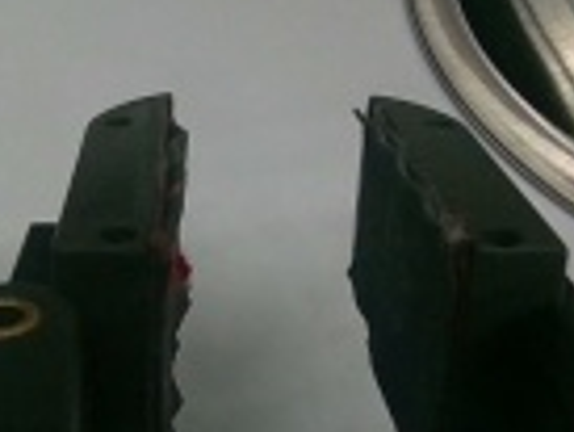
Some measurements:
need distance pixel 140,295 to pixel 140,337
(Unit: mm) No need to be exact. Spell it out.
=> Four millimetres.
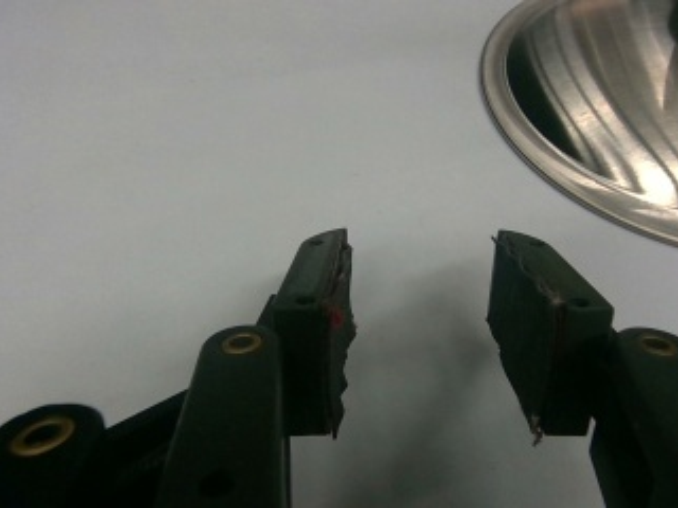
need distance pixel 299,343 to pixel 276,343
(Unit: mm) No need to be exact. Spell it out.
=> Four millimetres.
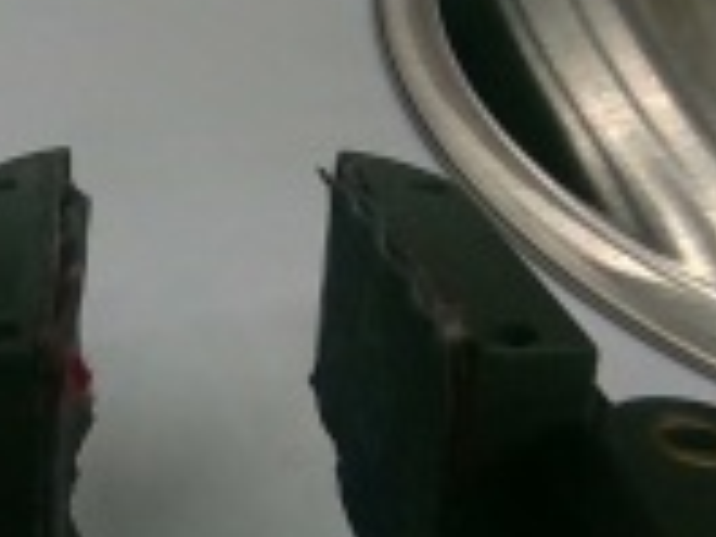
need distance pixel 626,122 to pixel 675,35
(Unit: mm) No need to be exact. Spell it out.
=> Twenty-two millimetres.
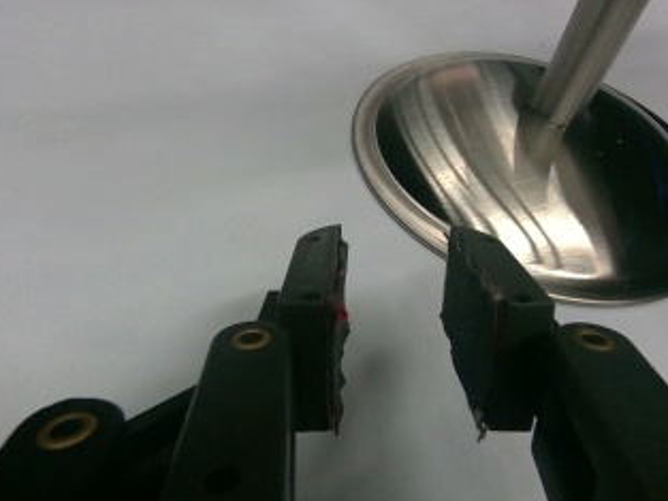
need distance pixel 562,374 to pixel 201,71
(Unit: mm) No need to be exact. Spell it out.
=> One hundred ninety-three millimetres.
